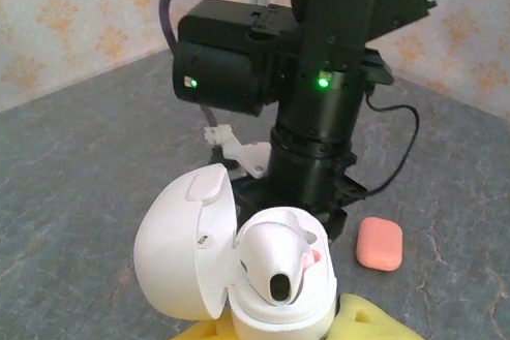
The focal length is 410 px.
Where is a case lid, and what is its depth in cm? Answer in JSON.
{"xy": [182, 254], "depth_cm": 6.7}
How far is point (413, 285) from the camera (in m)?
0.390
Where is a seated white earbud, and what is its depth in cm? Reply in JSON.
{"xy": [272, 251], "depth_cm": 7.0}
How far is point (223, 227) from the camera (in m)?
0.080
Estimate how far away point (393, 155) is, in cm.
54.1
